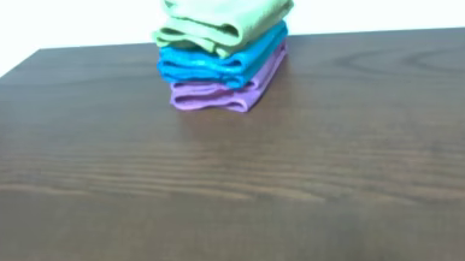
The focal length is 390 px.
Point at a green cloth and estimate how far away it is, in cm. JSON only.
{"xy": [219, 19], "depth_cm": 40.1}
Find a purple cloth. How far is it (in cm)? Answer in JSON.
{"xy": [195, 95], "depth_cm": 45.0}
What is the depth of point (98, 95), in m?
0.515
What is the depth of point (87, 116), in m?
0.478
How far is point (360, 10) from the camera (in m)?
0.568
